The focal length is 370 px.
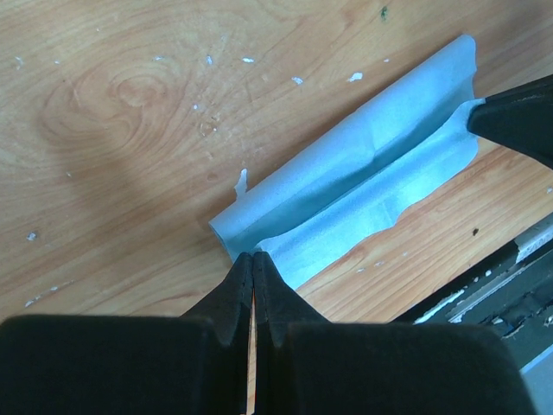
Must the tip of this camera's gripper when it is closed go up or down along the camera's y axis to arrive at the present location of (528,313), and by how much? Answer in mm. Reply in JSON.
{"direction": "down", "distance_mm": 56}

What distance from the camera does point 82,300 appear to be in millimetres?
135

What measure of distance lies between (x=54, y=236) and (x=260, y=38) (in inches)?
3.90

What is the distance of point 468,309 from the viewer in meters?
0.25

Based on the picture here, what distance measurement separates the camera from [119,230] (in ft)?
0.43

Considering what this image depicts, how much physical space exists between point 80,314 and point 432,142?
0.541 feet

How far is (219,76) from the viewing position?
0.13 metres

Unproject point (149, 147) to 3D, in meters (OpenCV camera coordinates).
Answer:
(-0.044, -0.021, 0.127)

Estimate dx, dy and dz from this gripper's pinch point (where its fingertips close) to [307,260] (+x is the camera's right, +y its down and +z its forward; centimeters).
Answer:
(2.2, 0.4, 2.0)

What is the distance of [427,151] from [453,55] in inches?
1.63

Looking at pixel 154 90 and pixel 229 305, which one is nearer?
pixel 229 305

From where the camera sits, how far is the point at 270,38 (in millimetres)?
132

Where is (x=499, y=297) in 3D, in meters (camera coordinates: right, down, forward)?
(0.150, 0.061, 0.257)

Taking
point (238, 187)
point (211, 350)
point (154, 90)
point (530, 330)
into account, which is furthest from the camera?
point (530, 330)

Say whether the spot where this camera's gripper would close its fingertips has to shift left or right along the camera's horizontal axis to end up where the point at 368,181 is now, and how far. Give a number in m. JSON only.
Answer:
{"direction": "right", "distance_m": 0.049}

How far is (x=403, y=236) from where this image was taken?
0.641 feet

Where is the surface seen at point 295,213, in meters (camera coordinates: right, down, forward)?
(0.008, 0.003, 0.157)

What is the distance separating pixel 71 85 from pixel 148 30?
0.03 m

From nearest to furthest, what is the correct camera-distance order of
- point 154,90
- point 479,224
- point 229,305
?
point 229,305 → point 154,90 → point 479,224

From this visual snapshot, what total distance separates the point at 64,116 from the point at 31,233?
0.04 meters

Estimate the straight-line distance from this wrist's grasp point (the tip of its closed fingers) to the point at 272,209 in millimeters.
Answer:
21

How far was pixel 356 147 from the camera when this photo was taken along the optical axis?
0.16 metres

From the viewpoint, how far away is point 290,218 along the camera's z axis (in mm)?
157

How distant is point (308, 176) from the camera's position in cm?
15.2

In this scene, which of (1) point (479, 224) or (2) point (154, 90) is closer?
(2) point (154, 90)

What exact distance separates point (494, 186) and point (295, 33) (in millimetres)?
147
